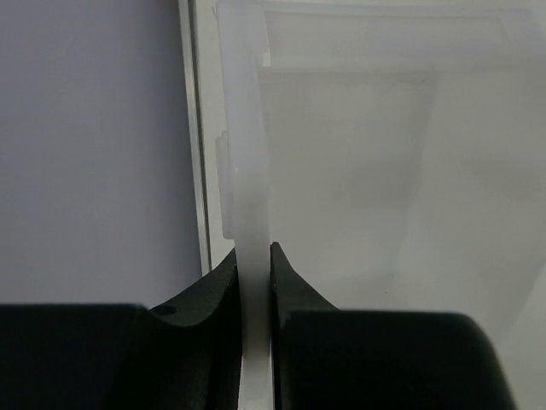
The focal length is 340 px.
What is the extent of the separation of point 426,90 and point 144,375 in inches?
9.52

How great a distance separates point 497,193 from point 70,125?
32.7cm

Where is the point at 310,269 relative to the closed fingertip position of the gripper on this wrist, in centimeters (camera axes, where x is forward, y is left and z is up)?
(10.5, -3.6, -3.0)

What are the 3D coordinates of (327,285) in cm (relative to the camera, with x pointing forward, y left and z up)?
(26.3, -4.4, -6.2)

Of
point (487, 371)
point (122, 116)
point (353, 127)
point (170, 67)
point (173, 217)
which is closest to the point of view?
point (487, 371)

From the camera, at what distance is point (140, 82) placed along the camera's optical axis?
0.996ft

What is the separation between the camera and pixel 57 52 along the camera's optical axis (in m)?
0.23

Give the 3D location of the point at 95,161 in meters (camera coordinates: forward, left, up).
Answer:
(0.270, 0.143, 0.037)

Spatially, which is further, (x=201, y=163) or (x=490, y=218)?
(x=201, y=163)

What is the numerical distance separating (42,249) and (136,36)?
19.5 cm

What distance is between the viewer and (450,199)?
0.26 metres

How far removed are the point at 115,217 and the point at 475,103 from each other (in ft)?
0.99

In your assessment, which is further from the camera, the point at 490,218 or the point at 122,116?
the point at 122,116

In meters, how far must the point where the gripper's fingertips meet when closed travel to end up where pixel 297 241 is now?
0.10

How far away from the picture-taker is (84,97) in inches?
9.95

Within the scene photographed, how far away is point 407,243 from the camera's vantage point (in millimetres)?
268

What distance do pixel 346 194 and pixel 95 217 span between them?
0.20 m

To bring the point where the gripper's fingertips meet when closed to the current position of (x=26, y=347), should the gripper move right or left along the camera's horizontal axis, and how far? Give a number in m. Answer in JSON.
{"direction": "left", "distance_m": 0.018}

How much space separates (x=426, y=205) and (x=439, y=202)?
0.033 ft

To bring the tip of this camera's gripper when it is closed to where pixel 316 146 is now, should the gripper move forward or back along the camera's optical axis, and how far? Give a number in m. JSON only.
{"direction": "forward", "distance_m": 0.069}

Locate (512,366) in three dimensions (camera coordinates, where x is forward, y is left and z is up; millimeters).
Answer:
(284, -207, -136)

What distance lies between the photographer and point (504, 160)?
9.74 inches

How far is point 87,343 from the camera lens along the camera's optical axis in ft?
0.11

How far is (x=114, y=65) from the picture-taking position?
10.80 inches

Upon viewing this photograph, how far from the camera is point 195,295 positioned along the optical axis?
86mm

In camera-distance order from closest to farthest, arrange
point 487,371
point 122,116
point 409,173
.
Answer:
point 487,371, point 409,173, point 122,116

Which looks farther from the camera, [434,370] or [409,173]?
[409,173]
